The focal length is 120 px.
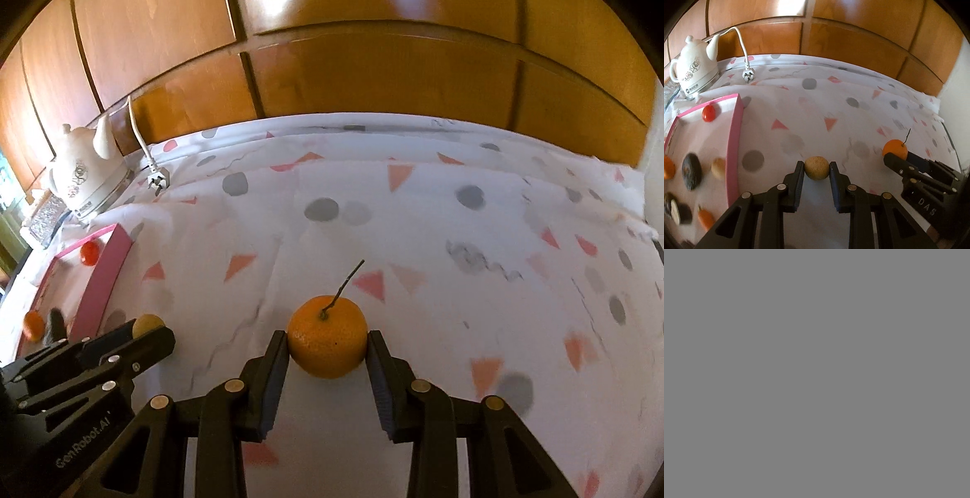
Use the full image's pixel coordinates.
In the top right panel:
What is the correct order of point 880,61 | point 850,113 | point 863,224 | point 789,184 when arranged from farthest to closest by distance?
point 880,61
point 850,113
point 789,184
point 863,224

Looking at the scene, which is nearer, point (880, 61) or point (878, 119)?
point (878, 119)

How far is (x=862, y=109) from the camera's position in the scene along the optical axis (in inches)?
8.97

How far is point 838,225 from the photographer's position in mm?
100

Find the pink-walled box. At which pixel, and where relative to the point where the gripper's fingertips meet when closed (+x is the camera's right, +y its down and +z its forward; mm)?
[734,145], offset (-100, -20, -11)

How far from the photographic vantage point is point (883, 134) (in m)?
0.198

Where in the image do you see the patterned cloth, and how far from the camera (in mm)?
[836,107], 217 mm

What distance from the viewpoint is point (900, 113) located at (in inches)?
10.08

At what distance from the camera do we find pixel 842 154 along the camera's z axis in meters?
0.159

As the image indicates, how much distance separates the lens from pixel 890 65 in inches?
12.63

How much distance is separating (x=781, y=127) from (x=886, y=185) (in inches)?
7.01

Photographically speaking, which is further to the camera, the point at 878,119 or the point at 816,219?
the point at 878,119

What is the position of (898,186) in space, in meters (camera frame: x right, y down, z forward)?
(0.129, 0.083, 0.137)

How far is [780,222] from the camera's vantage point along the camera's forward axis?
1.75 inches

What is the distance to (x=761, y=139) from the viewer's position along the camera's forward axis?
149 millimetres

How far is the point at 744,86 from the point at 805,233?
258 millimetres

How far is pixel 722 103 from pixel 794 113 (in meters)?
0.134

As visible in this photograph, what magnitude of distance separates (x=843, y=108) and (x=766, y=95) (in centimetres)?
14.7

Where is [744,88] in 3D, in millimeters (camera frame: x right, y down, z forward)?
(-141, -89, 188)
